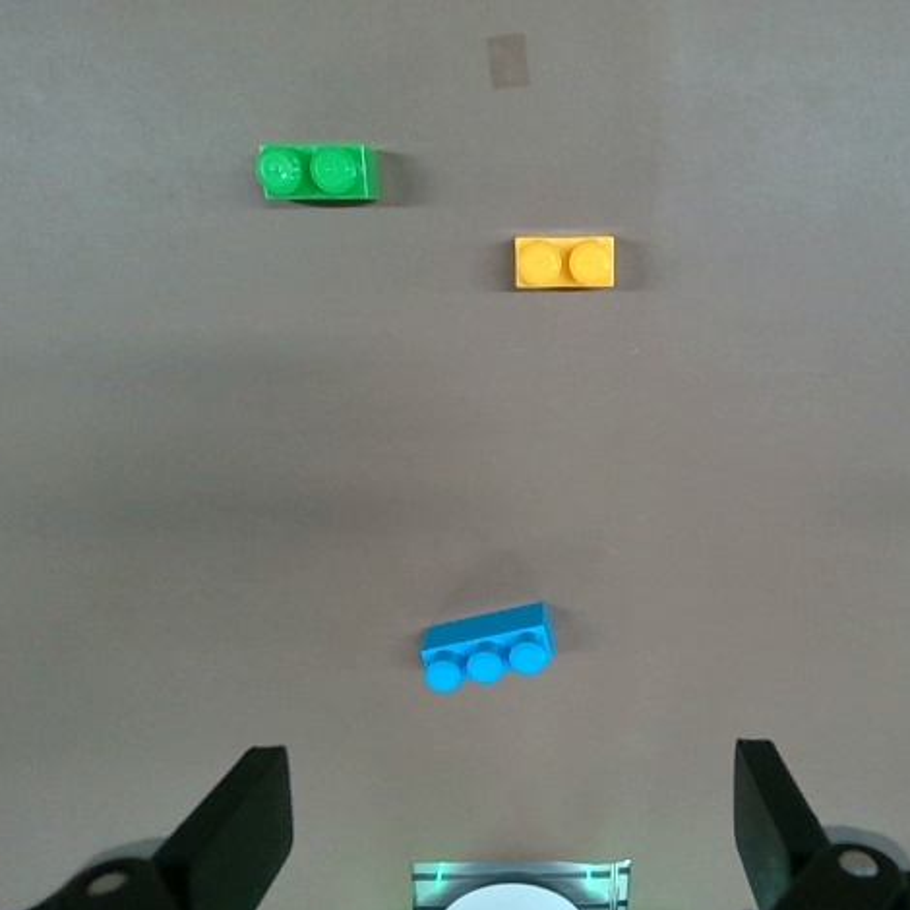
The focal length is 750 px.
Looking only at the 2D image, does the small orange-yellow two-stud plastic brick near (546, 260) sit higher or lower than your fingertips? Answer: The small orange-yellow two-stud plastic brick near (546, 260) is higher in the 2D image.
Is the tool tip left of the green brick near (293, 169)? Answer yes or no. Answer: no
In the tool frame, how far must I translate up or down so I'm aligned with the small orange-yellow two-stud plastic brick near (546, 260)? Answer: The gripper should go 17 cm up.
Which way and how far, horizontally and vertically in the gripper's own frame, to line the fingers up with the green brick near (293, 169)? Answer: Move the gripper 15 cm left and 22 cm up.
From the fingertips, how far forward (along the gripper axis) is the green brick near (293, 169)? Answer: 29 cm more.
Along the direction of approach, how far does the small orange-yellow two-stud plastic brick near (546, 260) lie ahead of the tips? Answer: Roughly 31 cm ahead of the tips.
